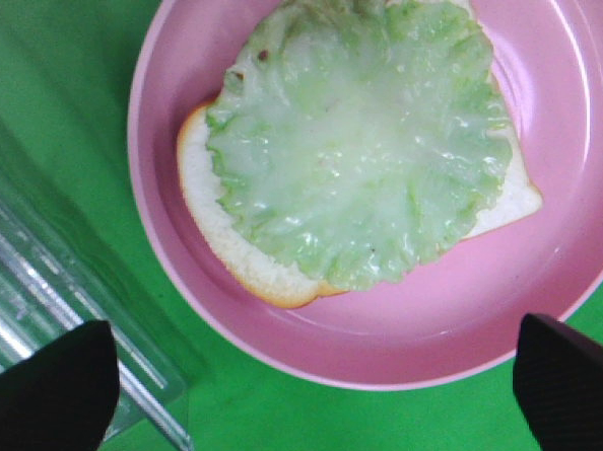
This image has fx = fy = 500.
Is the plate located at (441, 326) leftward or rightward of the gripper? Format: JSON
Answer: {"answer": "right"}
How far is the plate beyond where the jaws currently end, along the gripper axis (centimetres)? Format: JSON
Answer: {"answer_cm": 10.6}
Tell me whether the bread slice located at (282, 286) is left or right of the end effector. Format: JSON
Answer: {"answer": "left"}
